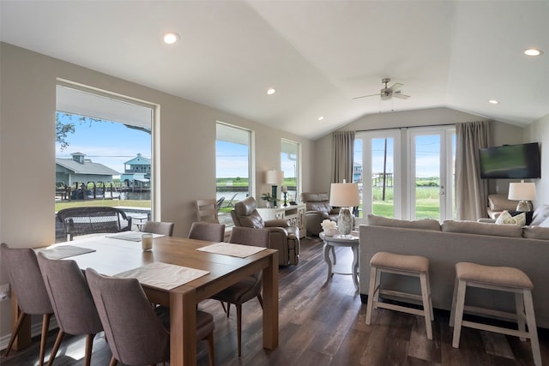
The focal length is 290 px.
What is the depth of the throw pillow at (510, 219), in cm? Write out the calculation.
Endpoints: (495, 219), (525, 222)
Real size ≈ 34.3 cm
Apparent size = √((525 − 495)² + (222 − 219)²) = 30 px
Distance = focal length × real size / apparent size = 290 × 34.3 / 30 = 331.6 cm
